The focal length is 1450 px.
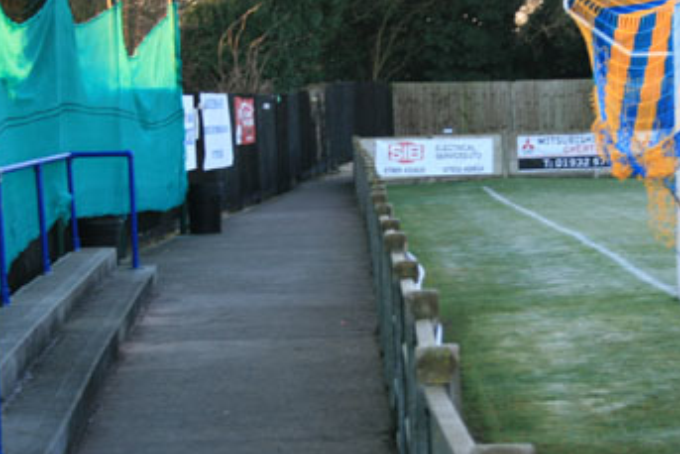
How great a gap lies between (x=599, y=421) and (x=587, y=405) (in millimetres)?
501

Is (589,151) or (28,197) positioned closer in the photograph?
(28,197)

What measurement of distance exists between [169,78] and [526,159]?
50.0 ft

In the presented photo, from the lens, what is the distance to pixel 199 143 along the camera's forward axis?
76.1 feet

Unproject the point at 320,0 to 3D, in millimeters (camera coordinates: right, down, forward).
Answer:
(-596, -6835, 43793)

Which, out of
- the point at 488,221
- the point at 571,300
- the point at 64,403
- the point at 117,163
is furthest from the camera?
the point at 488,221

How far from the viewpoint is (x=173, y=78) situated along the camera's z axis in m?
20.8

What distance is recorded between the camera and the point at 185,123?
21.6m

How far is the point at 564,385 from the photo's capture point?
33.1ft

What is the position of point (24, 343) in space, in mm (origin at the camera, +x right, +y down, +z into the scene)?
(-2021, 751, 9375)

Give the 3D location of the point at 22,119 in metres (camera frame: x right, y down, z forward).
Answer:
(-2.65, -0.89, 12.20)

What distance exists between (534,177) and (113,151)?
19796mm

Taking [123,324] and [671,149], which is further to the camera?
[671,149]

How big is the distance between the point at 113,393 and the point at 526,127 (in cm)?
3976

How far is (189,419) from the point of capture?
29.9ft

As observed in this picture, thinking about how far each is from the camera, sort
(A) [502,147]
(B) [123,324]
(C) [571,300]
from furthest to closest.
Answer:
(A) [502,147], (C) [571,300], (B) [123,324]

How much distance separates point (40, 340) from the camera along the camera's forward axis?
1005cm

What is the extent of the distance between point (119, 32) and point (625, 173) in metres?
6.24

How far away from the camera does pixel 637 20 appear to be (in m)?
19.5

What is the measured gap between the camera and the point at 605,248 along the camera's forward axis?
61.6 ft

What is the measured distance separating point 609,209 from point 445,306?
1137cm

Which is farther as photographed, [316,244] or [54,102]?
[316,244]

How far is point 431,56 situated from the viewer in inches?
2076
